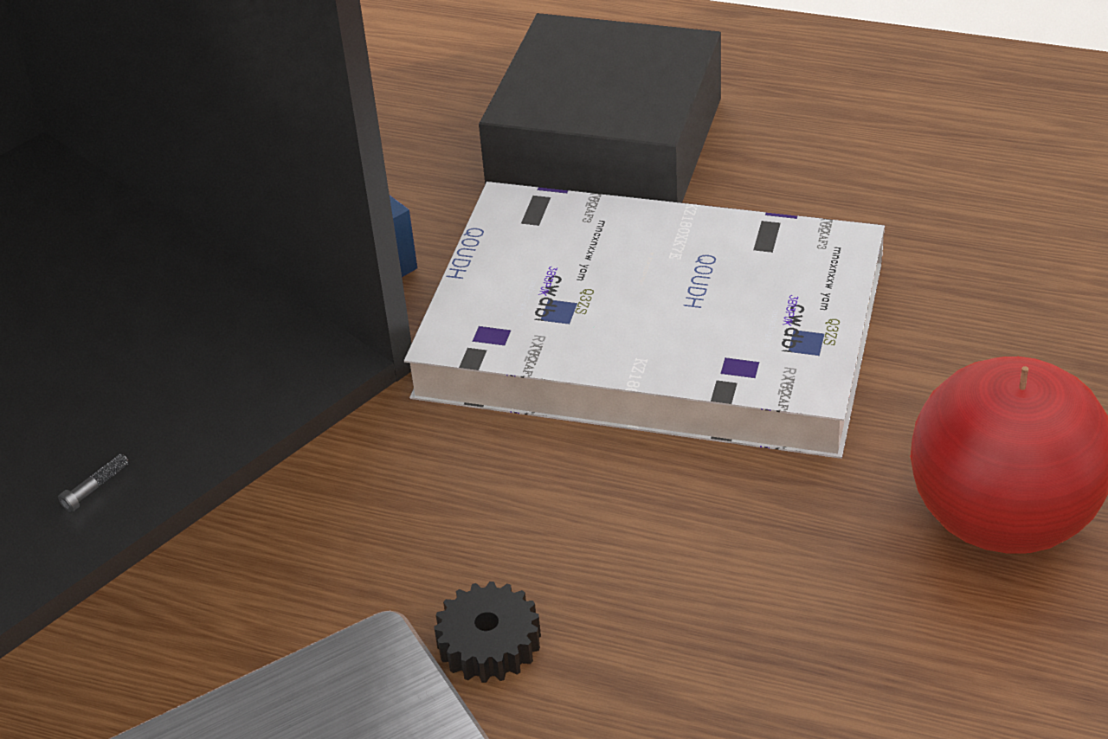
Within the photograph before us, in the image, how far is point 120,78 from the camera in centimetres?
90.1

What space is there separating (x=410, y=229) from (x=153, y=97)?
0.449ft

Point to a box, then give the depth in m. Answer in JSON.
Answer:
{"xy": [603, 108], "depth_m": 0.935}

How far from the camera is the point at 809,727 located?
0.705 metres

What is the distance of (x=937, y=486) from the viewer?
0.734 meters

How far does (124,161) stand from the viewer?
37.45 inches

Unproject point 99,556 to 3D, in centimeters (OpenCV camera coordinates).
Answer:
(-18.9, 7.8, 77.6)

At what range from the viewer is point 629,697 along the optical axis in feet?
2.365

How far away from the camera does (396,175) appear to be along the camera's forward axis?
0.978m

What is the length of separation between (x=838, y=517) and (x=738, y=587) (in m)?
0.057

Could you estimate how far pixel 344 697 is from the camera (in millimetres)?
714

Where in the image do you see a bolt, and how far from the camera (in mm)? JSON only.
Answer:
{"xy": [92, 483], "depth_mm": 798}

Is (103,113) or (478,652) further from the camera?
(103,113)

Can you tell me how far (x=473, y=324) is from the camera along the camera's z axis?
85.0 cm

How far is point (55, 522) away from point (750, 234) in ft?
1.132

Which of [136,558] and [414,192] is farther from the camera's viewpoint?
[414,192]

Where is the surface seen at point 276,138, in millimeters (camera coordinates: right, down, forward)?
(-122, -102, 819)

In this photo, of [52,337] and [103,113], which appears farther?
[103,113]

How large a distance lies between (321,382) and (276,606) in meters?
0.123
